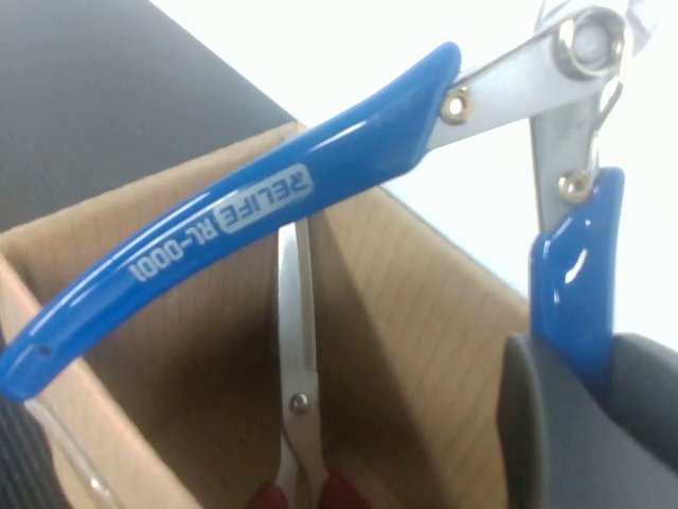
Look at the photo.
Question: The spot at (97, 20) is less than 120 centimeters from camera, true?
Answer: yes

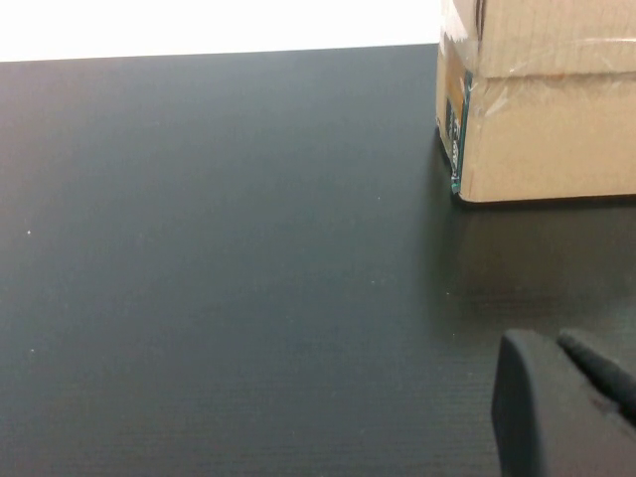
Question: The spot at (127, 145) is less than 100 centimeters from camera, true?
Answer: yes

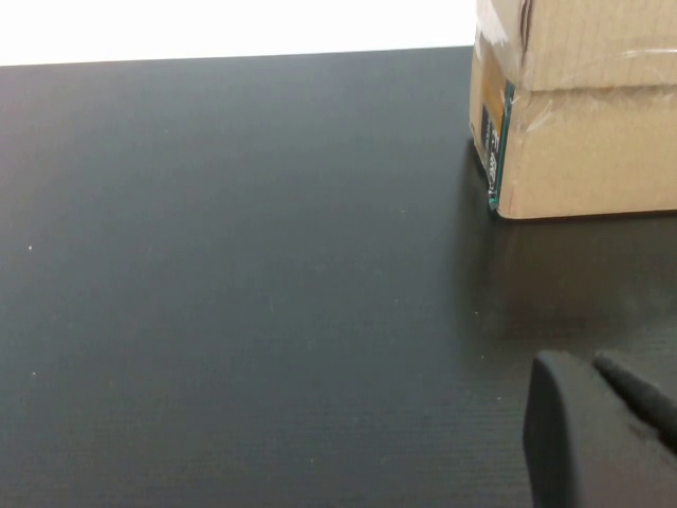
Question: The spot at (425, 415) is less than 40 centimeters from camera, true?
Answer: yes

